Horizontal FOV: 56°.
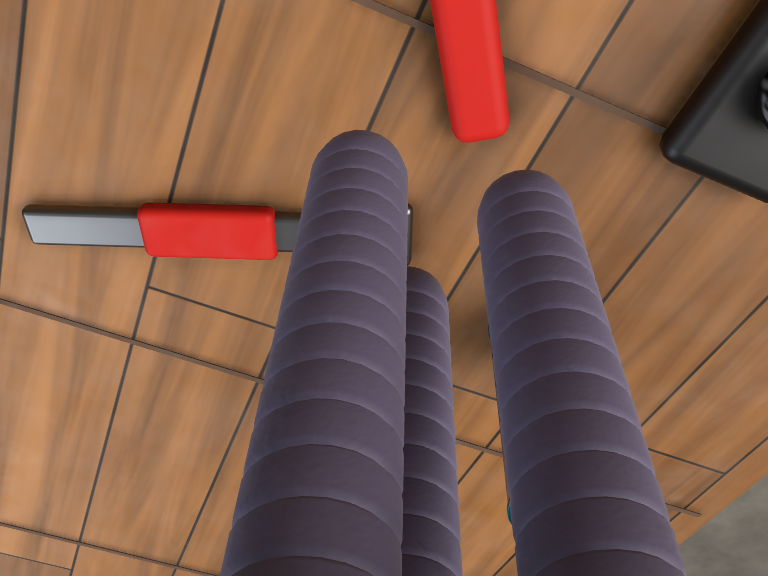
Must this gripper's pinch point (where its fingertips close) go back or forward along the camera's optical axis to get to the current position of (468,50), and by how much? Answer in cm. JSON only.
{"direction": "forward", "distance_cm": 20.5}

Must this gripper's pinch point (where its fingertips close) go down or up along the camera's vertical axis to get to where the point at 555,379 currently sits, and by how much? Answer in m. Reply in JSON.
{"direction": "down", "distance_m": 0.025}

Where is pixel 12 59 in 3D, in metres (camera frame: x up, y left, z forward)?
(0.118, 0.192, 0.376)

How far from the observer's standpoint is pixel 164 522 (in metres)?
0.635

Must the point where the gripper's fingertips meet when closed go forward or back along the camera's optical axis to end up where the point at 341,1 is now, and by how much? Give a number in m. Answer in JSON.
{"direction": "forward", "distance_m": 0.211}

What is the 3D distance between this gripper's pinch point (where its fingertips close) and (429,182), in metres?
0.276

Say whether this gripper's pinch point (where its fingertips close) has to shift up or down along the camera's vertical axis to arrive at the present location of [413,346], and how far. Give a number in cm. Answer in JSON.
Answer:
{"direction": "down", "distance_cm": 2.4}

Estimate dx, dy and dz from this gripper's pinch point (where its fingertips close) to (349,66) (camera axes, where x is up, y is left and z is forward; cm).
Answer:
(9.8, 2.6, 23.1)

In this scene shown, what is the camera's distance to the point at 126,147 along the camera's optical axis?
0.406 meters

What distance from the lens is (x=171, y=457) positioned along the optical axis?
0.578 meters

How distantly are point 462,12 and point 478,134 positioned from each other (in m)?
0.063

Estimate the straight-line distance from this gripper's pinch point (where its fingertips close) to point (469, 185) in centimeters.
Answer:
27.8

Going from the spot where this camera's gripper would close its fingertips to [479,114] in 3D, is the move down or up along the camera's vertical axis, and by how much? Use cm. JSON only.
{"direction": "up", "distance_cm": 7.3}

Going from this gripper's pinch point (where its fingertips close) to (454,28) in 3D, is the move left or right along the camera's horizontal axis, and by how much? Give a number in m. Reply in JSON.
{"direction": "right", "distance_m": 0.024}

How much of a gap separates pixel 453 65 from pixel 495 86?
2.4cm

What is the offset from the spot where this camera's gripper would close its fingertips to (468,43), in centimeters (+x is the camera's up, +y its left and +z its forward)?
(10.1, -3.1, 20.3)

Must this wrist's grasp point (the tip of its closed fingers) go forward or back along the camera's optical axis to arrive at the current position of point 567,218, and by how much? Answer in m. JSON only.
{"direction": "back", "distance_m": 0.022}

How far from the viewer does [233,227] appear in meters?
0.420

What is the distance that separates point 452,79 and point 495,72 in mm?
21

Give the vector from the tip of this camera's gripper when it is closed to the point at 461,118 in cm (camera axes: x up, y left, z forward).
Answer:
(7.1, -3.0, 22.8)
